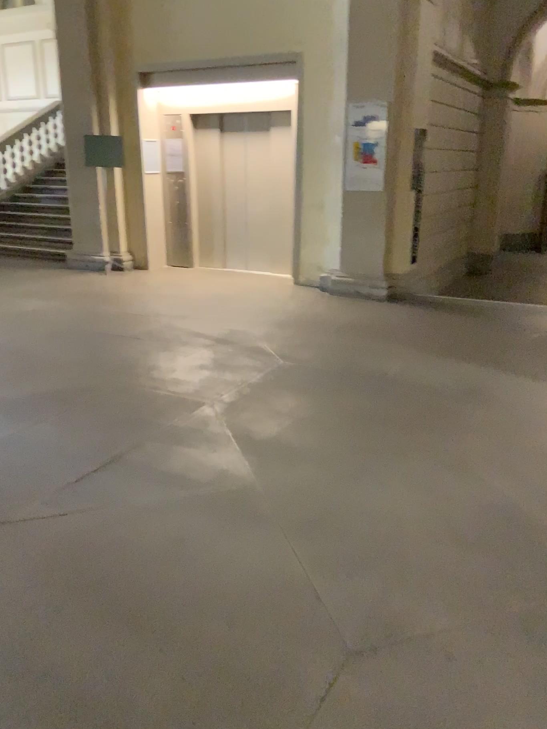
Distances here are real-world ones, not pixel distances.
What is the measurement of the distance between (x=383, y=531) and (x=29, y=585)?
1.41m

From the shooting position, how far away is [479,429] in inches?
147

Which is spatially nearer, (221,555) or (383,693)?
(383,693)

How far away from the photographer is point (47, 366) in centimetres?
474

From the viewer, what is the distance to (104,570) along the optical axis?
2.43 metres

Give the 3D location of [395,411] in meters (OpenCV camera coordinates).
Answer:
(0.76, 0.29, 3.99)

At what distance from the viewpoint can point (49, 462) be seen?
331 cm

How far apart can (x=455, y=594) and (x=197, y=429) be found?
1.84m

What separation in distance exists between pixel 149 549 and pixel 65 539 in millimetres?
357

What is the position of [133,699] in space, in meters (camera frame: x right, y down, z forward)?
(-0.40, 0.97, 1.87)

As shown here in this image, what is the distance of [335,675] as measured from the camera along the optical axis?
1961 millimetres

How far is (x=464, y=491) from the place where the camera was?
3.05 metres

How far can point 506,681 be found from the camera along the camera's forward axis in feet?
6.39

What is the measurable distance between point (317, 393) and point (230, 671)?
2465mm

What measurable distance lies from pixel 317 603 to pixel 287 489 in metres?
0.83

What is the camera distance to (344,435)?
12.0 ft

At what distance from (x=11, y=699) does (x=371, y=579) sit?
49.7 inches

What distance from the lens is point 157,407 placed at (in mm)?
4034

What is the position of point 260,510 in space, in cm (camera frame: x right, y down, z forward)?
(-6, 65, 288)
